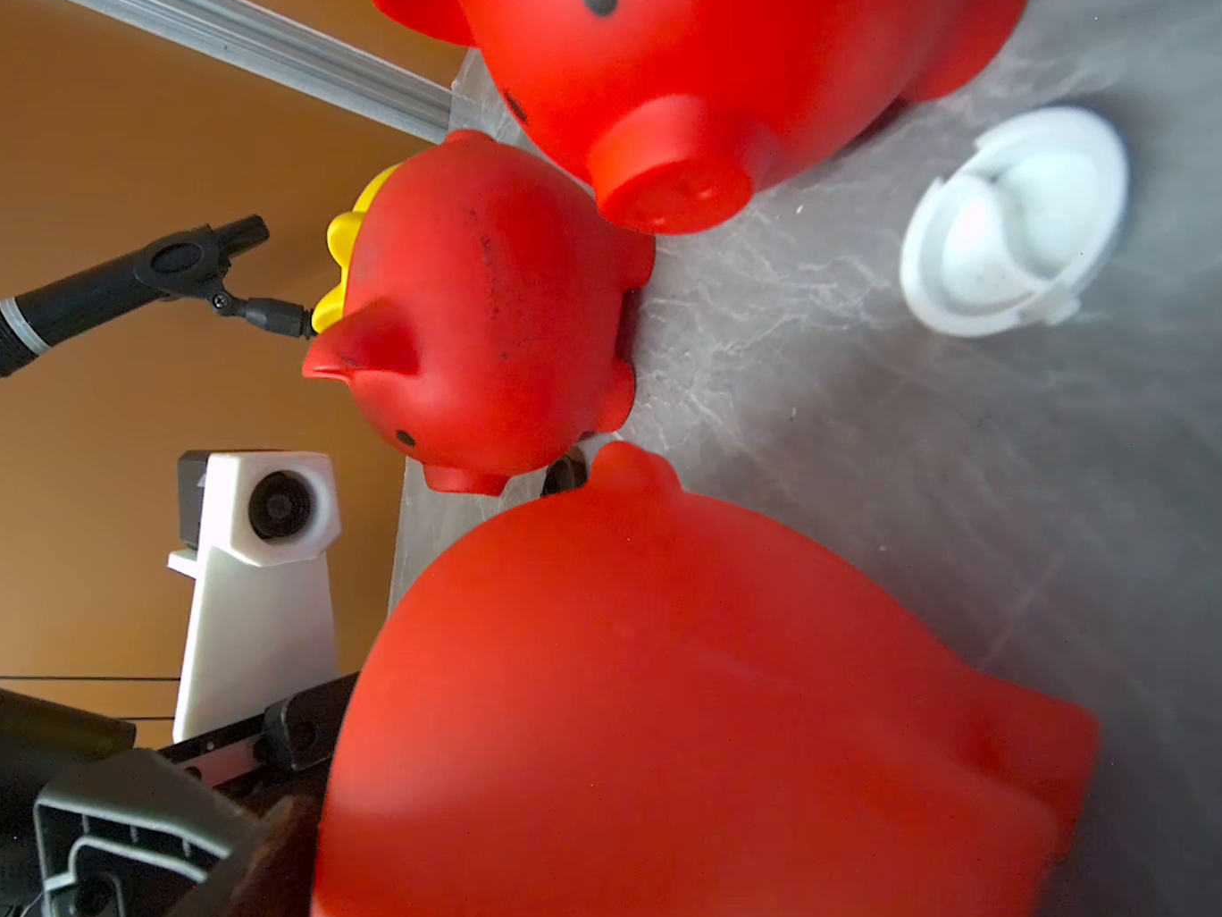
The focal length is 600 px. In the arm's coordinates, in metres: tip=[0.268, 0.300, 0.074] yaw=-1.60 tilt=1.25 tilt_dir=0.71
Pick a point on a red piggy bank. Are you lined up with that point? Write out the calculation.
Red piggy bank: pixel (688, 81)
Going straight down, the gripper lands at: (862, 804)
Error right in the picture ≈ 0.034 m (as if seen from straight overhead; perspective puts the point's pixel left of the landing spot)
Error up in the picture ≈ 0.112 m
Picture right, in the arm's axes = (cos(yaw), sin(yaw)) = (cos(-1.60), sin(-1.60)) = (-0.029, -1.000)
Picture up, in the arm's axes = (-sin(yaw), cos(yaw)) = (1.000, -0.029)
Move = error right × picture right + error up × picture up = 0.034 × (-0.029, -1.000) + 0.112 × (1.000, -0.029) = (0.111, -0.037) m
New position = tip + move = (0.268, 0.300) + (0.111, -0.037) = (0.379, 0.263) m
Distance to move = √(0.111² + (-0.037)²) = 0.117 m
Lined up (within 0.02 m)? 0.117 ≥ 0.02, so no
